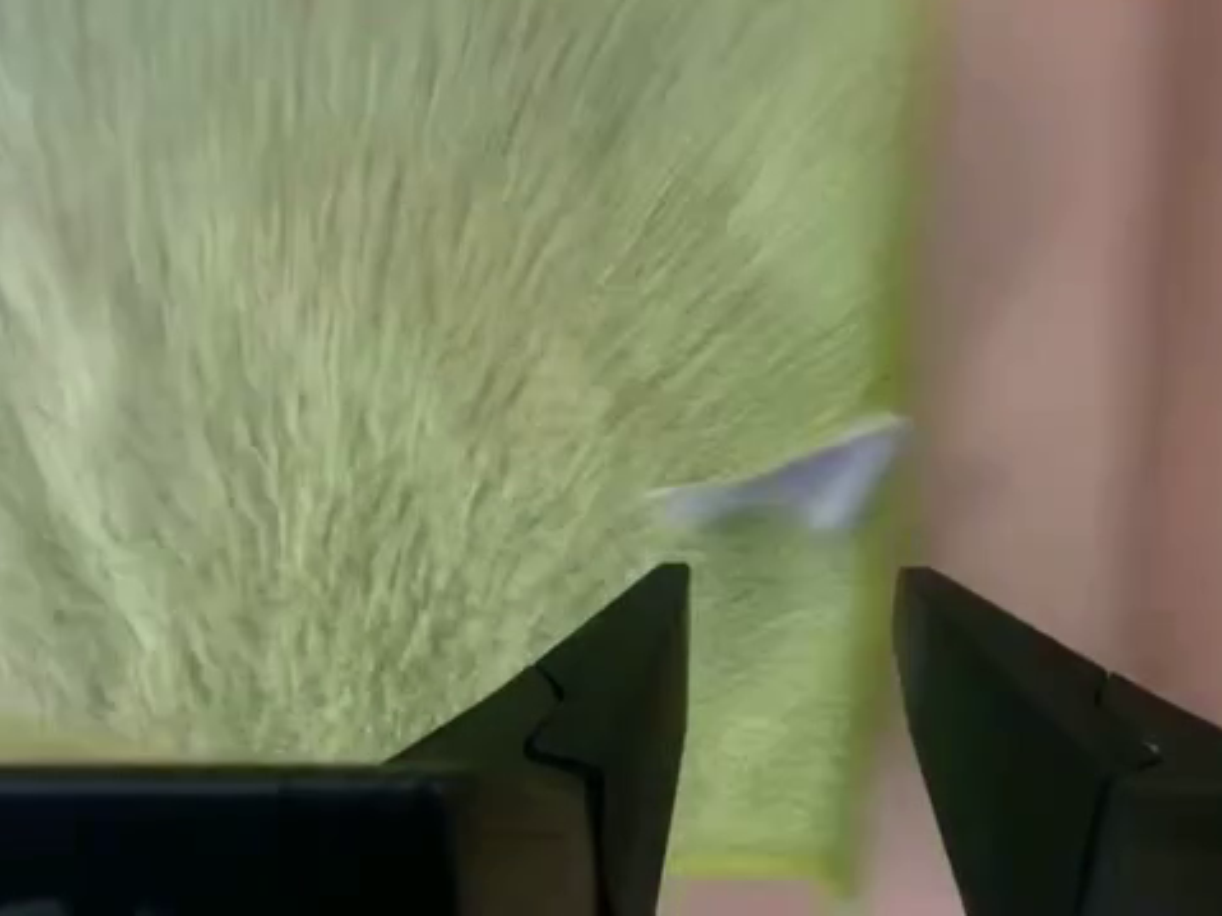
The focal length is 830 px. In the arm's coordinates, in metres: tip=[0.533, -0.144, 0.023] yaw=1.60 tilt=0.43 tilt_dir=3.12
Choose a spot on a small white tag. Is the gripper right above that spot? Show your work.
Small white tag: at (792, 483)
Spot straight below the gripper: (799, 600)
Error right in the picture ≈ -0.001 m
Error up in the picture ≈ 0.017 m
Picture right, in the arm's axes = (cos(yaw), sin(yaw)) = (cos(1.60), sin(1.60)) = (-0.029, 1.000)
Picture up, in the arm's axes = (-sin(yaw), cos(yaw)) = (-1.000, -0.029)
Move = error right × picture right + error up × picture up = -0.001 × (-0.029, 1.000) + 0.017 × (-1.000, -0.029) = (-0.017, -0.001) m
New position = tip + move = (0.533, -0.144) + (-0.017, -0.001) = (0.516, -0.145) m
Length of the move = √((-0.017)² + (-0.001)²) = 0.017 m
Lined up (within 0.02 m)? 0.017 < 0.02, so yes
